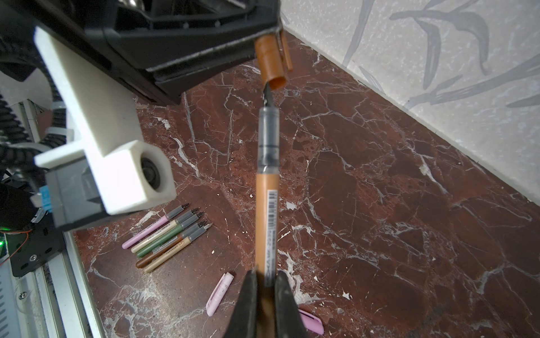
The spot at x=339, y=262 from the tan pen seen at x=266, y=210, distance?
=> ~29.1cm.
How far back from the lens is the spot at x=339, y=262?
=> ~32.0cm.
How far away does the tan pen seen at x=266, y=210 sit from the point where this was shot?
=> ~9.1cm.
How far off is the spot at x=346, y=220 from whoever took this picture?
=> ~35.0cm.
Tell me how far it is between the spot at x=244, y=246 and the spot at x=393, y=125.
=> ~42.3cm.
So how far away from us is the spot at x=360, y=11 in this picture?
=> ~46.4cm.
Could you estimate how far the spot at x=71, y=133 is from the camera?
=> ~10.7cm.
